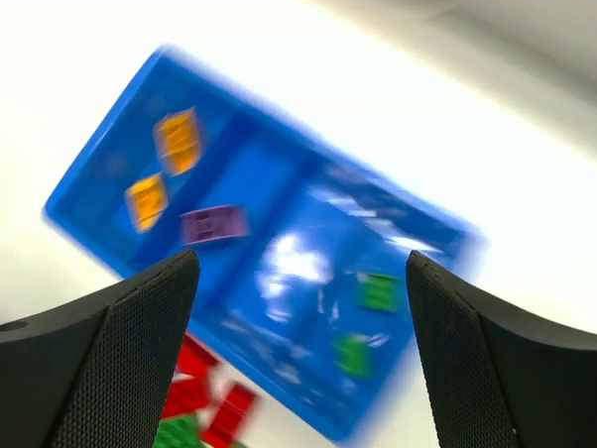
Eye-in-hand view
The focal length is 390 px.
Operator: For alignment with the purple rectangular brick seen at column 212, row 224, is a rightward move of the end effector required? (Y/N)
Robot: N
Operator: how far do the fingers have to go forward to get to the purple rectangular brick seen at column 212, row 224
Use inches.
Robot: 5.7 in
